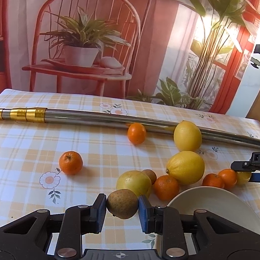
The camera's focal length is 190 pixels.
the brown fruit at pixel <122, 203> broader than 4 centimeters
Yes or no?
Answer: No.
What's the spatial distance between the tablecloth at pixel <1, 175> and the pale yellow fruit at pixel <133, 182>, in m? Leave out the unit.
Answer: 0.201
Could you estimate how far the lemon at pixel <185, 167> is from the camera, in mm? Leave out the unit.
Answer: 260
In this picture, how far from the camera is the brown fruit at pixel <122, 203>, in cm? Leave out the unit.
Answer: 13.8
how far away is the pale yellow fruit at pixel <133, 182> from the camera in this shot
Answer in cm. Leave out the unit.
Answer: 22.8
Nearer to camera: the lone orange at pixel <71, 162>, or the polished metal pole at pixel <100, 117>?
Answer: lone orange
